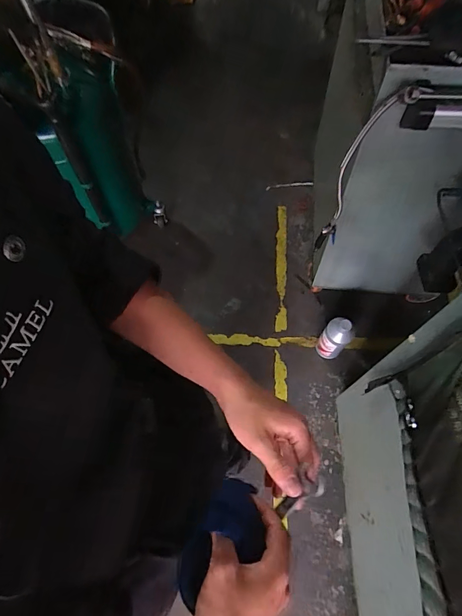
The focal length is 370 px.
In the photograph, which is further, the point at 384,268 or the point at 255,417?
the point at 384,268

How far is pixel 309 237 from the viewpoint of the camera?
5.624ft

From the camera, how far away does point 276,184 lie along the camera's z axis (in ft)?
6.150

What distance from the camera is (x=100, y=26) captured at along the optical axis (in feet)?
3.840

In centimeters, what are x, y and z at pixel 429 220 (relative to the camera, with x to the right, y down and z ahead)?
(54.2, -23.9, 101.1)

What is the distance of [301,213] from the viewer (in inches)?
71.74

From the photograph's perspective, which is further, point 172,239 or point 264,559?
point 172,239

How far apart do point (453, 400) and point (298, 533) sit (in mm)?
963

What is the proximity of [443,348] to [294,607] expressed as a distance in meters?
1.064

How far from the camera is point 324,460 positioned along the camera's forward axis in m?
1.312

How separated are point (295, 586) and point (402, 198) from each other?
1213mm

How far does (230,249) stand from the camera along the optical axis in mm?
1707

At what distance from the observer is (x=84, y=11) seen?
1149 mm

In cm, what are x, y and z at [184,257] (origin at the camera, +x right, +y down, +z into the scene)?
(-21.6, -23.2, 171.6)

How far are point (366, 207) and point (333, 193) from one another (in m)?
0.805

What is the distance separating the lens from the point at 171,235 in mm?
1725

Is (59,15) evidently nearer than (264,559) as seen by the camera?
No

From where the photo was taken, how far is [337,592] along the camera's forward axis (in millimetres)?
1158

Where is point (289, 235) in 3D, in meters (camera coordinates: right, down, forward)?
(0.267, -0.331, 1.682)

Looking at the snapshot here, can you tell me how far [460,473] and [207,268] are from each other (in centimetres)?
134.9

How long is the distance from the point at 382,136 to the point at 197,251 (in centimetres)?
105.9

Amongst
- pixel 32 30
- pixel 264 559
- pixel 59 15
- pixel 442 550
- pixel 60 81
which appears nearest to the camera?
pixel 264 559

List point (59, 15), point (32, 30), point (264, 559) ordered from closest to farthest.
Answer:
point (264, 559), point (32, 30), point (59, 15)
